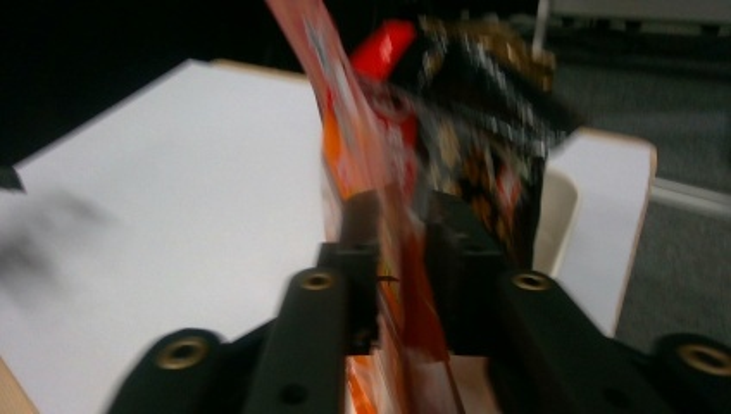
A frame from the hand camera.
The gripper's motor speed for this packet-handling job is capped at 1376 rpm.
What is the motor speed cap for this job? The motor speed is capped at 1376 rpm.
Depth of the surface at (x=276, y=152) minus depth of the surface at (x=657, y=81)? Roughly -991 mm.
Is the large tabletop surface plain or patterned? Plain white
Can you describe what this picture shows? A dark two-fingered gripper holds a blurry orange-red packet above a white table, with a darker shiny packet in a pale container behind it.
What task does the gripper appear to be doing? Picking up a packet
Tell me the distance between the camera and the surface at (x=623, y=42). Depth: 1727 mm.
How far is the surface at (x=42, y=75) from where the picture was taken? 1050 mm.
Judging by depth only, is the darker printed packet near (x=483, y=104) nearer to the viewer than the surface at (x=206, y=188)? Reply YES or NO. YES
